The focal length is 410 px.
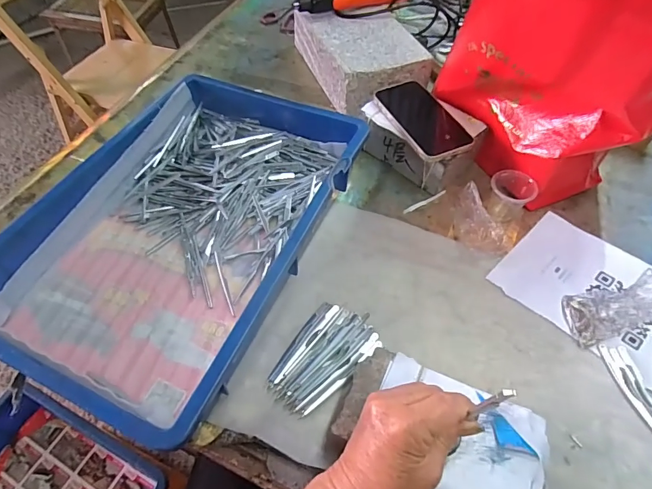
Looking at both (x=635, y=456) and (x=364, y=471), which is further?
(x=635, y=456)

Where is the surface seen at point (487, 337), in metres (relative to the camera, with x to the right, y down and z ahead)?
(0.167, 0.096, 0.437)

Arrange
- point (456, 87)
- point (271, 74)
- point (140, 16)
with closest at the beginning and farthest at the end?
point (456, 87)
point (271, 74)
point (140, 16)

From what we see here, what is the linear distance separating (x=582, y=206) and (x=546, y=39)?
246 millimetres

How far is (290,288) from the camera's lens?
1.502 feet

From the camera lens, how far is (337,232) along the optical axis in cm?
50.8

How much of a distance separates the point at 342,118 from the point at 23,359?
42.2cm

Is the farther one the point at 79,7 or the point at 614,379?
the point at 79,7

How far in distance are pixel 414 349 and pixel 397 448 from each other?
177 mm

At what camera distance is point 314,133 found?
557mm

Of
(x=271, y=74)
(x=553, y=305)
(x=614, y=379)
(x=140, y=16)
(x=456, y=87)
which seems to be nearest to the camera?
(x=614, y=379)

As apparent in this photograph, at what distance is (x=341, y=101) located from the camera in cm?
62.0

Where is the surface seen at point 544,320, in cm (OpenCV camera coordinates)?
(22.7, 8.0, 44.2)

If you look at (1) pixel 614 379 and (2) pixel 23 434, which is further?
(2) pixel 23 434

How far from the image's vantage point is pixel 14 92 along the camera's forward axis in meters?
1.322

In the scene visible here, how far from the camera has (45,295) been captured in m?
0.436

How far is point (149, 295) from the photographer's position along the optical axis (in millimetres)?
445

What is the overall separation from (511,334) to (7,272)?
518mm

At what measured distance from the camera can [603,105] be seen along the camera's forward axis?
424 mm

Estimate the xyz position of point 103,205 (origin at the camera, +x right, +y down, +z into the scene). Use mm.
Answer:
(-277, -49, 496)

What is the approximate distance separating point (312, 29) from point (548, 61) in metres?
0.376

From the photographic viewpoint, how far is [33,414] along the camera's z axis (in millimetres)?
600

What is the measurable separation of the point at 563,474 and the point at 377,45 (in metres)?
0.571
